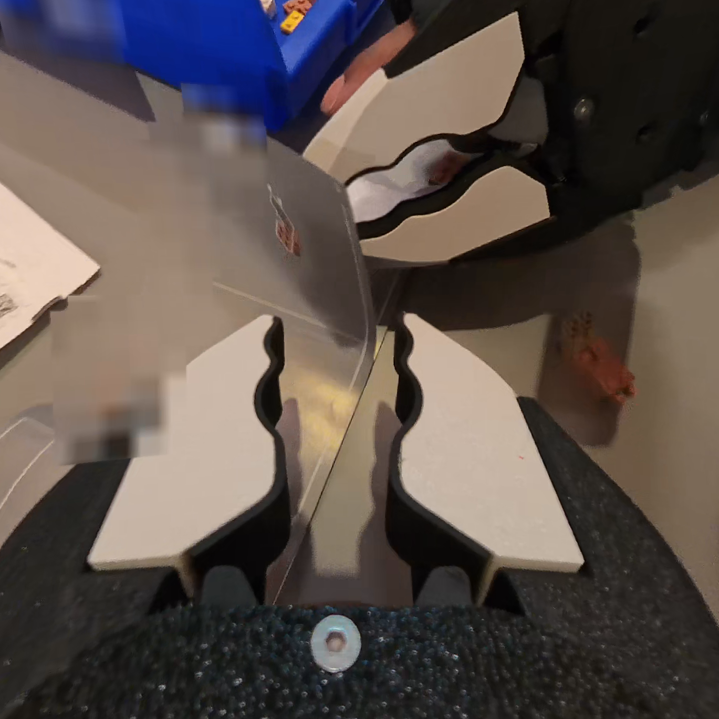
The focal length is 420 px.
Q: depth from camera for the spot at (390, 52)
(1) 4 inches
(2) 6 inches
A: 2
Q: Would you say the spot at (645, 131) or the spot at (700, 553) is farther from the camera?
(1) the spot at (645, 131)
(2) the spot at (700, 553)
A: 2
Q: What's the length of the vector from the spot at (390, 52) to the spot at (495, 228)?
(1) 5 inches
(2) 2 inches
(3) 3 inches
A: 3
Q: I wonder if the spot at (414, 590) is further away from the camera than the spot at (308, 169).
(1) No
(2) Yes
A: 2
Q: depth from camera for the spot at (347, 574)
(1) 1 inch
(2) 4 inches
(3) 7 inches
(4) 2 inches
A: 3
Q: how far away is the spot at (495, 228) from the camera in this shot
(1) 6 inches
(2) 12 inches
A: 1
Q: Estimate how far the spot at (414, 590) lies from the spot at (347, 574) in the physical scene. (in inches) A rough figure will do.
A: 1 inch.
